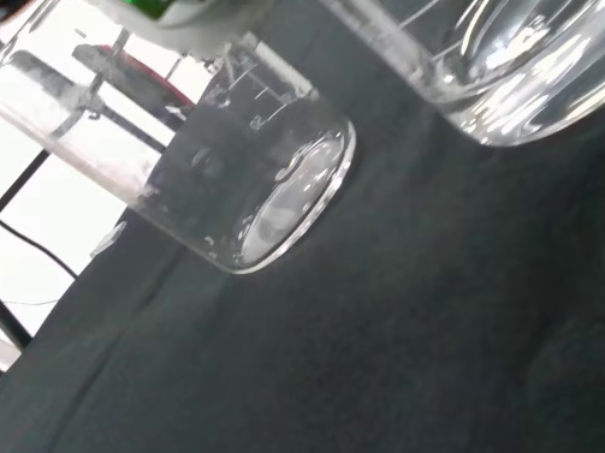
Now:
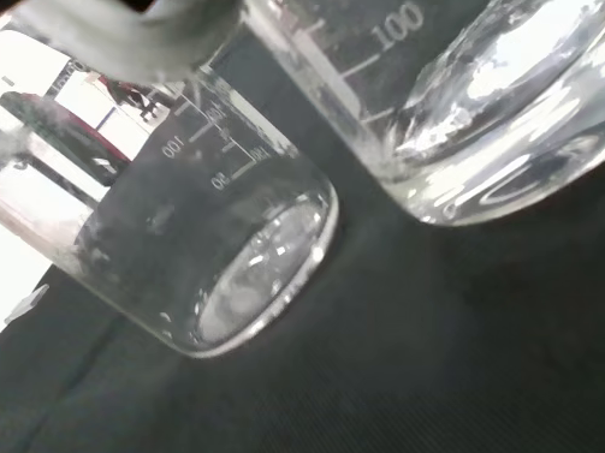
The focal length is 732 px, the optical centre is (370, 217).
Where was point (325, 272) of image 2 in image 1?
[340, 199]
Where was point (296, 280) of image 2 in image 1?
[317, 207]
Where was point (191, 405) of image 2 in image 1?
[236, 311]
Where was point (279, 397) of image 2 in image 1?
[301, 298]
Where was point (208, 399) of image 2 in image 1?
[249, 305]
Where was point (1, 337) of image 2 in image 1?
[88, 269]
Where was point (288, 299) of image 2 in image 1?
[309, 224]
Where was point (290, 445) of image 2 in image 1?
[306, 332]
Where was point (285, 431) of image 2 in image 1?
[303, 323]
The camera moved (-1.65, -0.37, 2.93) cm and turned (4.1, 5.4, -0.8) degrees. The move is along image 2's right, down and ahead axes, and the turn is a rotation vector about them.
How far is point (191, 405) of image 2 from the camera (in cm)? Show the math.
Same point in image 1: (236, 311)
Lens distortion: small
Corrected for the turn = (236, 311) rotated by (-4.1, -5.4, 0.8) degrees = (159, 365)
Parallax in y = 365 - 405 = -40 px
Pixels from centre = 365 - 217 = 148 px
Depth = (focal length * move down - pixels from centre * move ahead) / parallax = (732 * (-0.37) - 148 * 2.93) / (-40) = (-270.84 - 433.64) / (-40) = -704.48 / (-40) = 17.6 cm
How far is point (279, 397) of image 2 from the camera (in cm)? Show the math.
Same point in image 1: (301, 298)
Lens distortion: small
Corrected for the turn = (301, 298) rotated by (-4.1, -5.4, 0.8) degrees = (228, 352)
Parallax in x = 228 - 279 = -51 px
Pixels from centre = 228 - 370 = -142 px
Depth = (focal length * move right - pixels from centre * move ahead) / parallax = (732 * (-1.65) - (-142) * 2.93) / (-51) = (-1207.8 - (-416.06)) / (-51) = -791.74 / (-51) = 15.5 cm
